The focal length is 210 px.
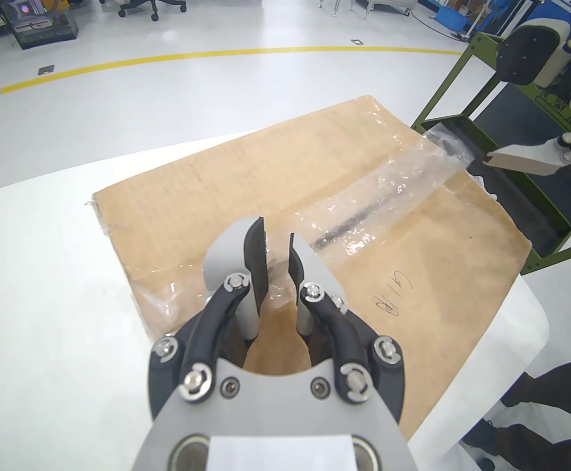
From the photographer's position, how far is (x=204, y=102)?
1423 mm

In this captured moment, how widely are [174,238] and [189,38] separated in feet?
8.363

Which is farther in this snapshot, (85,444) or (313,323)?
(85,444)

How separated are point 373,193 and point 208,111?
1539 millimetres

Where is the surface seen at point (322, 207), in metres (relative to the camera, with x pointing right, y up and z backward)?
(0.037, 0.025, -0.176)

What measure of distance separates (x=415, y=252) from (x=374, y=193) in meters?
0.060

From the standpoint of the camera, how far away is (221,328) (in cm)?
7.6

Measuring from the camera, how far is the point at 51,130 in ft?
3.698

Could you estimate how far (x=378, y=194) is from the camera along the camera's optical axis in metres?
0.189

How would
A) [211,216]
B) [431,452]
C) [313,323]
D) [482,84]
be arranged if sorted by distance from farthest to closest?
[482,84]
[431,452]
[211,216]
[313,323]

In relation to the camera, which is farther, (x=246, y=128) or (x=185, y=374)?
(x=246, y=128)

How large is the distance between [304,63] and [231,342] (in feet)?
7.988

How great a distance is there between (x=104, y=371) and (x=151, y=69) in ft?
6.728

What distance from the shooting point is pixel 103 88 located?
4.417 ft

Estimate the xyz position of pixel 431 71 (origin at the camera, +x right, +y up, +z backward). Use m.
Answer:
(1.775, 1.924, -2.285)

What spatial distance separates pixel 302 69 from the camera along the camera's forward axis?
182.4 centimetres

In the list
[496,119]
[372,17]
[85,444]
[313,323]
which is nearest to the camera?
[313,323]

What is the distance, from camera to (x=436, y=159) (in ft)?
0.704

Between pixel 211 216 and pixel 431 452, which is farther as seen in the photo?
pixel 431 452

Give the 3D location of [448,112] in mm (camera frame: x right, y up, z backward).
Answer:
(1601, 1175, -1877)

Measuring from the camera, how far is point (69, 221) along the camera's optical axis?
30.3cm

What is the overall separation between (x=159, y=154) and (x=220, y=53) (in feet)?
6.539

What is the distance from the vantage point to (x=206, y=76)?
156.8 centimetres
